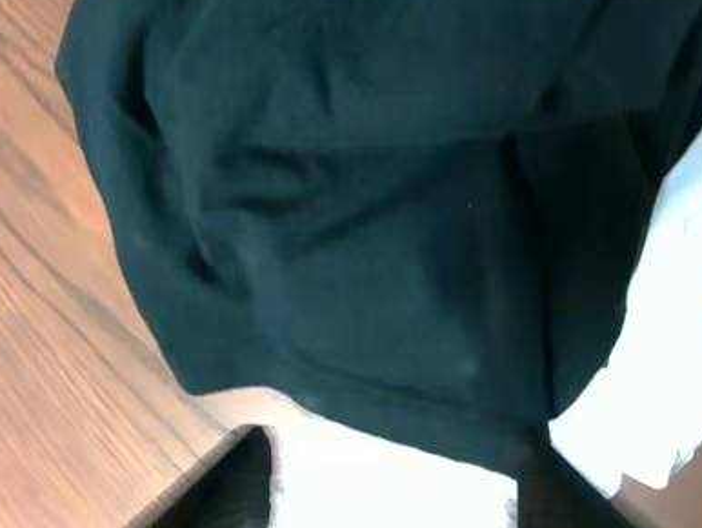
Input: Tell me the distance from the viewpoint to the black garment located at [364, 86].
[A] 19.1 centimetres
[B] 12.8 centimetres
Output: B
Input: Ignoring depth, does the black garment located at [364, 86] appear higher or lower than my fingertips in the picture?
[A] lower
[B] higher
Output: B
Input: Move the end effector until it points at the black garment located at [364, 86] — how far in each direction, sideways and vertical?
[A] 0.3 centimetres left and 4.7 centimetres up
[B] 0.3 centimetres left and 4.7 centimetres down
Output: A
